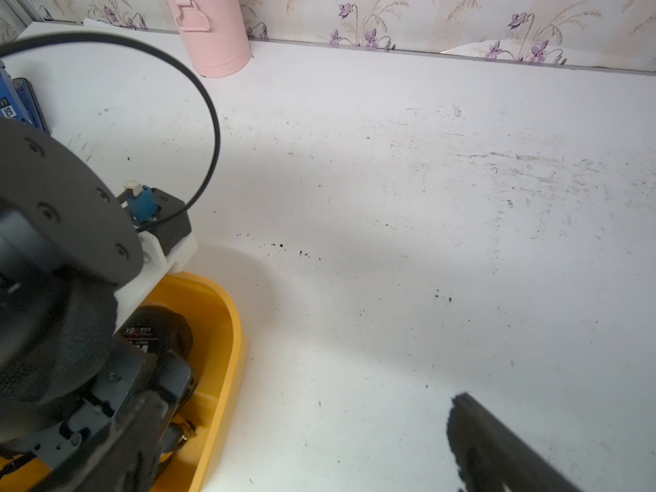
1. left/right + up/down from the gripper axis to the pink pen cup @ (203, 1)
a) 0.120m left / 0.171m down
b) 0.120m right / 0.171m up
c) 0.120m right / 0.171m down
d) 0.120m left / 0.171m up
d
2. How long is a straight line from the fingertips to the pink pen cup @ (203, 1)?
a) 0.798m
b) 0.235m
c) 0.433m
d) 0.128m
c
